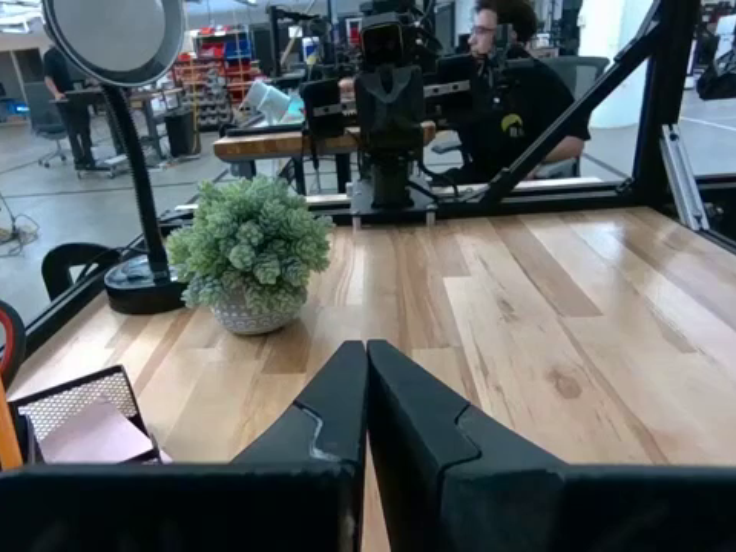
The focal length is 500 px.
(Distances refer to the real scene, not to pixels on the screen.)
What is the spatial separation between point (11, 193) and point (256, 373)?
5683 millimetres

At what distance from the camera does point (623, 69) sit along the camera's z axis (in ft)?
2.209

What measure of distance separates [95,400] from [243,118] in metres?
1.961

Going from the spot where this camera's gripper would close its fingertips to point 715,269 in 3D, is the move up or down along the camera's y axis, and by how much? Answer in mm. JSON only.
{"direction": "up", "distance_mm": 27}

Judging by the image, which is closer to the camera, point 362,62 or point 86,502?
point 86,502

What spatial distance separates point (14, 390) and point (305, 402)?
449 millimetres

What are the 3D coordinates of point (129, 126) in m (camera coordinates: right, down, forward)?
(-0.253, -0.158, 0.506)

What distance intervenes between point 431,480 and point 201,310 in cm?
49.8

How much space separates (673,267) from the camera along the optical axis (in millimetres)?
540

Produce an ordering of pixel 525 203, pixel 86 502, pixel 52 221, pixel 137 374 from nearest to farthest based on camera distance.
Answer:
pixel 86 502 < pixel 137 374 < pixel 525 203 < pixel 52 221

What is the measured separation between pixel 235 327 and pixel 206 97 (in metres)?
4.987

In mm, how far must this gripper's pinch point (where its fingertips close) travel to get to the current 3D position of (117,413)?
284

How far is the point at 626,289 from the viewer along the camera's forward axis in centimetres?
50.4

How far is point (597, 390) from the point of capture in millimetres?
369

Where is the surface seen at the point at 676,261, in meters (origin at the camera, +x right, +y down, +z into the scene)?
(0.327, -0.015, 0.552)

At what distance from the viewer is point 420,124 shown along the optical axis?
0.594 meters

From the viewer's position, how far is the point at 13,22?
427.1 cm

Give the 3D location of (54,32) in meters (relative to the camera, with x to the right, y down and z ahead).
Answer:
(-0.265, -0.206, 0.398)

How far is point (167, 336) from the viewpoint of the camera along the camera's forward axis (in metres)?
0.474

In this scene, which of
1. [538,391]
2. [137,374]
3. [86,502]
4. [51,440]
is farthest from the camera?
[137,374]

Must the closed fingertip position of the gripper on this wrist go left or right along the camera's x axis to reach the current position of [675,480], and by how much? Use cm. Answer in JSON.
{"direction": "right", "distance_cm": 2.1}

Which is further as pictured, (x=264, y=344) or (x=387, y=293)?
(x=387, y=293)

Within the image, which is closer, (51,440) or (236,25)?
(51,440)

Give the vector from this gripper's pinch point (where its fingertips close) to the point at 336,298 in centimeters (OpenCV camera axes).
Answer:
(-3.6, 0.4, 41.9)

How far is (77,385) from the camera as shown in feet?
1.051

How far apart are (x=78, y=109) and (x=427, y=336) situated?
17.870 ft

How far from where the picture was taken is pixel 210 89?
4.820 meters
